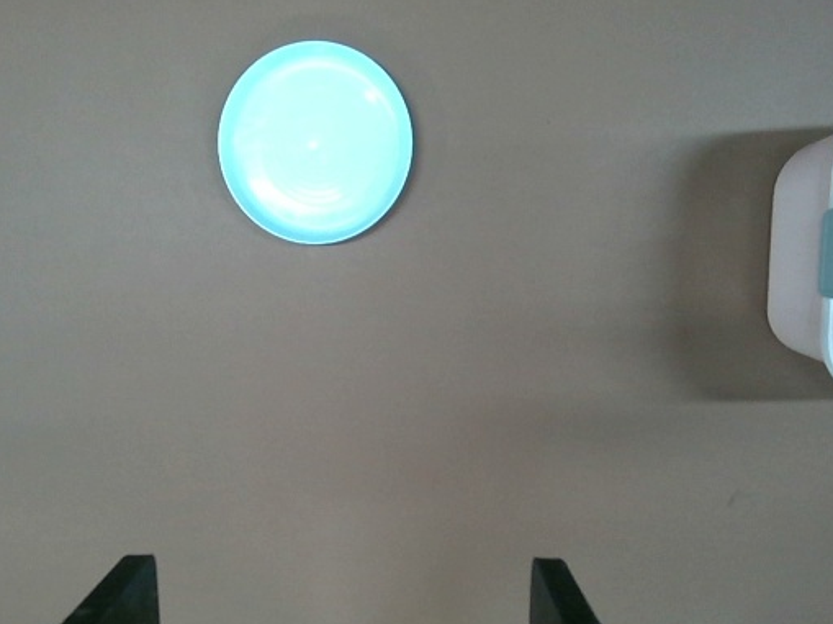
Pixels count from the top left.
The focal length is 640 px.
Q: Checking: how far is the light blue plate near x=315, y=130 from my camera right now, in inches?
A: Around 23.8 in.
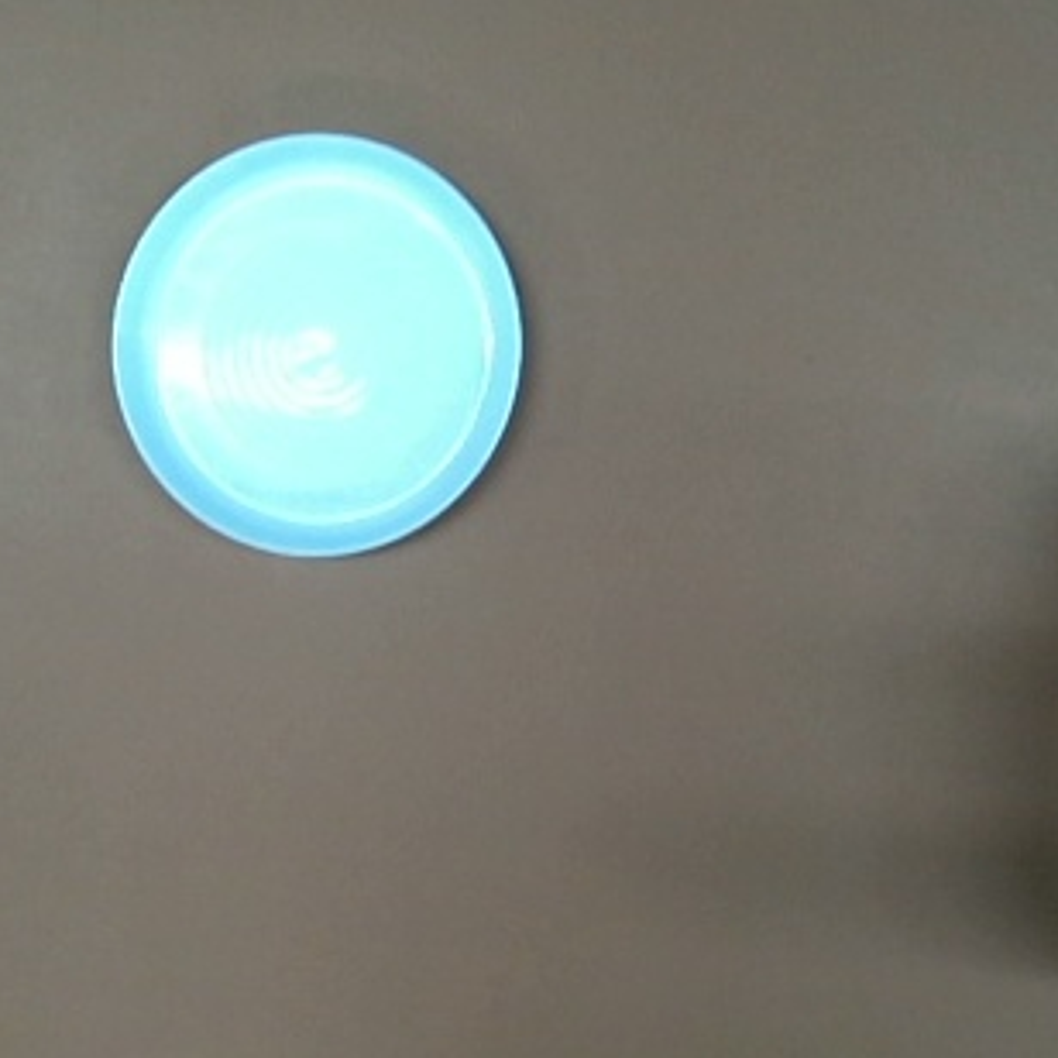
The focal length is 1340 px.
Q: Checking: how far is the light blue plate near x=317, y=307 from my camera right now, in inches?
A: Around 23.8 in.
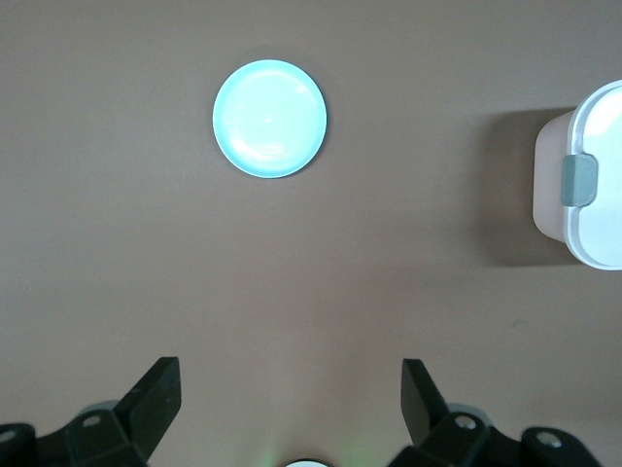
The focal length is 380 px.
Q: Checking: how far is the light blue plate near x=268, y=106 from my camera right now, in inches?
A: Around 24.2 in.
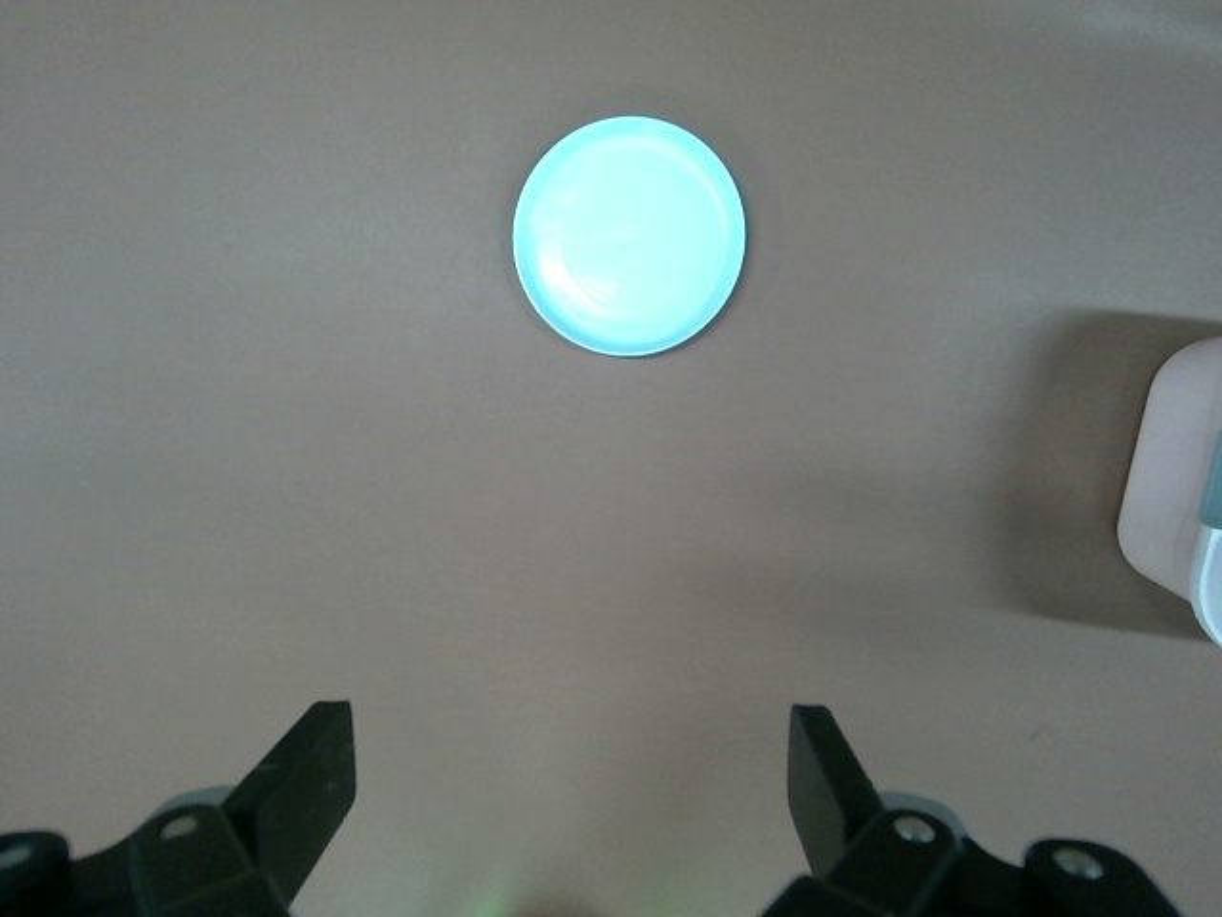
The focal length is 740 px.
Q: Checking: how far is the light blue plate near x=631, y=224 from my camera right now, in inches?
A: Around 23.5 in.
